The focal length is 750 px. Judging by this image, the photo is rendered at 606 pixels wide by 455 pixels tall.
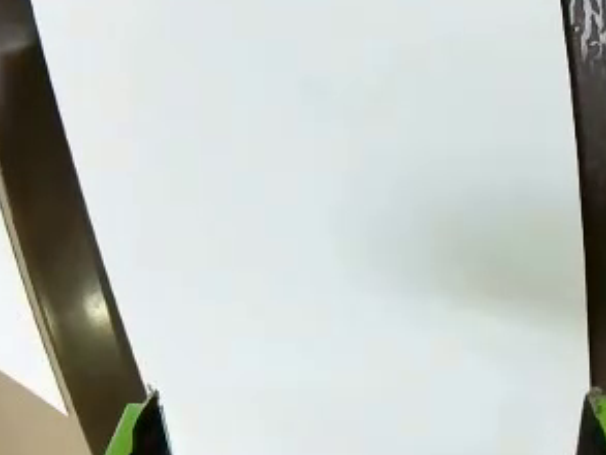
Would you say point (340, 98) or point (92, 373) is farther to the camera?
point (92, 373)

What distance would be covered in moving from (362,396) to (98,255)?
14.1cm

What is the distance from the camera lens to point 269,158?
8.60 inches

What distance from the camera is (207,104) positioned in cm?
22.9

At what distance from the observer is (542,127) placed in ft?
0.513

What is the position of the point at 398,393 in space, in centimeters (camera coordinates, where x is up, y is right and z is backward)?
(-5.0, 2.8, -22.0)

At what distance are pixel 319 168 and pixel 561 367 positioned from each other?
84 mm

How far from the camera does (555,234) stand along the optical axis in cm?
16.4

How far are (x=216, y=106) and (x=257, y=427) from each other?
0.418ft

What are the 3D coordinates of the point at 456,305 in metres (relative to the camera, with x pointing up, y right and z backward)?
(-0.021, 0.040, -0.192)

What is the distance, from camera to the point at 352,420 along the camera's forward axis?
0.241 meters

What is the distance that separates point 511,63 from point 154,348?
0.689 feet

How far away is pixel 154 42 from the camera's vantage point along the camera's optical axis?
0.235 m

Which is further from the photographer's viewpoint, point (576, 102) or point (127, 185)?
point (127, 185)

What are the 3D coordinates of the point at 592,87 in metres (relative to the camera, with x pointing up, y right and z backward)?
(0.029, 0.060, -0.145)

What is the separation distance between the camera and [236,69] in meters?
0.213

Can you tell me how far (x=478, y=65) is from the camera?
161mm

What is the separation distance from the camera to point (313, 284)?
0.747 feet

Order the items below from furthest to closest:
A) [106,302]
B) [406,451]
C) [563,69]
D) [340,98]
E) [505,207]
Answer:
1. [106,302]
2. [406,451]
3. [340,98]
4. [505,207]
5. [563,69]

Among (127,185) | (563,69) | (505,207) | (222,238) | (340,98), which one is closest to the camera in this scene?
(563,69)

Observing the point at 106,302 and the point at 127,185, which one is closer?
the point at 127,185

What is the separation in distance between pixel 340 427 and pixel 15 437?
407 mm

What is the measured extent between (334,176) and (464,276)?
45 millimetres
